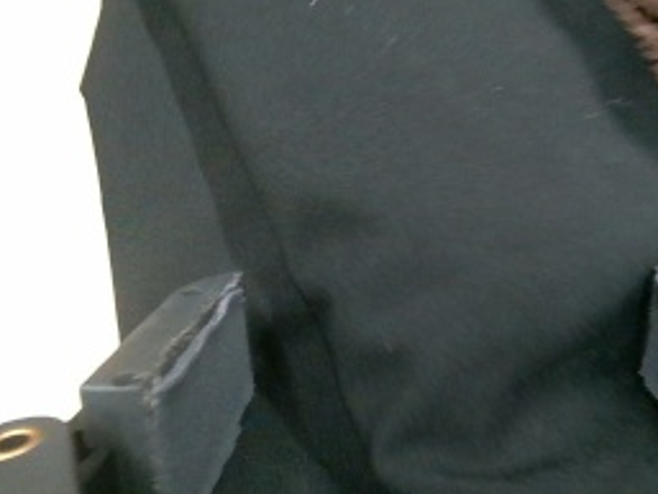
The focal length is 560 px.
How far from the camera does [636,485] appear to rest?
0.086m

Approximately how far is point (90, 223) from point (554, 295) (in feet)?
0.363

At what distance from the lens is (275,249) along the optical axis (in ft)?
0.425

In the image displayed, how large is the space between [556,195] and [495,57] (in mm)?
44

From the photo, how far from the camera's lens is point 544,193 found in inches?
4.37

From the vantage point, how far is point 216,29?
0.489 feet

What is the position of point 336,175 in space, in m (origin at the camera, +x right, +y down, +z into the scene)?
(0.002, -0.015, 0.122)

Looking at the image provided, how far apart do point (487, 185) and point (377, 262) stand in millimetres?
29

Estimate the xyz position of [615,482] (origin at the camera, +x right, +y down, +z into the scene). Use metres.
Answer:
(0.048, 0.039, 0.086)

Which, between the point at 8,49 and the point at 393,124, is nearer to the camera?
the point at 393,124

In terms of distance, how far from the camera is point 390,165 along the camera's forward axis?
122mm

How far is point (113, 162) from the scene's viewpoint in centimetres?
15.2

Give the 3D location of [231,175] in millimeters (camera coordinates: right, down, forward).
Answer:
(-23, -18, 142)

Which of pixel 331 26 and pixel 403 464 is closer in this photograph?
pixel 403 464

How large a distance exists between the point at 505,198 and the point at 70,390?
4.10 inches

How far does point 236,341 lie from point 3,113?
0.126 m

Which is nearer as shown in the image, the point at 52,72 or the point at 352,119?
the point at 352,119

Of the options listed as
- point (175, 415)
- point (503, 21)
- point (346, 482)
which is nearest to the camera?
point (175, 415)

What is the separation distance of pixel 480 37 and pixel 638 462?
10.4 centimetres

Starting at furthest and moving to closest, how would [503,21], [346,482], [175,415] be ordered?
[503,21], [346,482], [175,415]

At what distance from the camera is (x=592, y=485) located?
8.7 centimetres

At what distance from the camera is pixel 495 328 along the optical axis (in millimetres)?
98

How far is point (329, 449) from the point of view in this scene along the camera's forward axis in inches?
4.12
